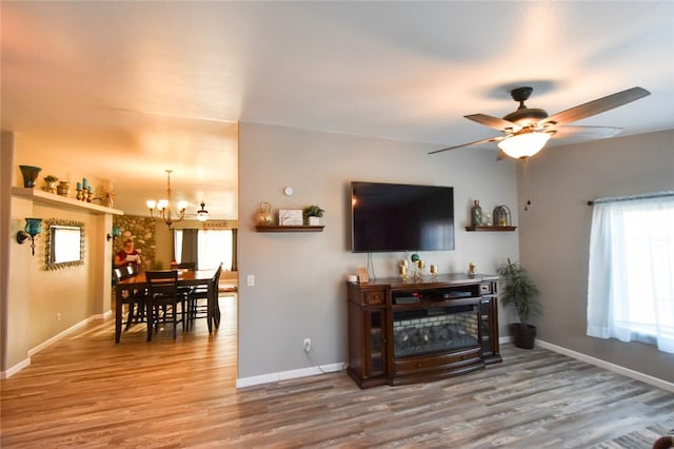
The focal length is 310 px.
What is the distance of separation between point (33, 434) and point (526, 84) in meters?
4.66

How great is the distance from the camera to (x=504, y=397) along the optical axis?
288cm

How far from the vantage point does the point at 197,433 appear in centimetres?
240

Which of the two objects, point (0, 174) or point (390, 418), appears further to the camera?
point (0, 174)

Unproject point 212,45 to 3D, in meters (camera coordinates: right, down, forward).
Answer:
(-0.77, -1.10, 1.92)

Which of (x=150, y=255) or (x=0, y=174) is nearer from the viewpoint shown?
(x=0, y=174)

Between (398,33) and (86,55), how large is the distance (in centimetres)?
197

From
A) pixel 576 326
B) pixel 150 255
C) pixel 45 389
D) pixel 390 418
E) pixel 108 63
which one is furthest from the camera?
pixel 150 255

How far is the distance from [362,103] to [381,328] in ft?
7.17

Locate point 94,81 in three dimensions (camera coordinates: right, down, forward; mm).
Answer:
(-1818, -1069, 2338)

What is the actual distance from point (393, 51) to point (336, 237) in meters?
2.05

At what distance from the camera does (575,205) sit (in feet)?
12.7

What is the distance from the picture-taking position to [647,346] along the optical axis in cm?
321

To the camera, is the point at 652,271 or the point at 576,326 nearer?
the point at 652,271

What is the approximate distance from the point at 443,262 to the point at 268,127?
2708mm

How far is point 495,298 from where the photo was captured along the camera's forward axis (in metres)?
3.65

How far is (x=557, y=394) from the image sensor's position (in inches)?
116

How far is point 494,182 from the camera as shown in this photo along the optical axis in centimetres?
439

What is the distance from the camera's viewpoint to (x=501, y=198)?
14.6 feet

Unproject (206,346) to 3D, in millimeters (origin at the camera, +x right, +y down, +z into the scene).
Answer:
(-1850, 1730, 4441)

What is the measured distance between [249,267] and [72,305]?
4.06m

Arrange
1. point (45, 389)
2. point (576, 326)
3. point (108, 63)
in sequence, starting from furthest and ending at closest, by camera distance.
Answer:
point (576, 326) > point (45, 389) > point (108, 63)

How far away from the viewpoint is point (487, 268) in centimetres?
429
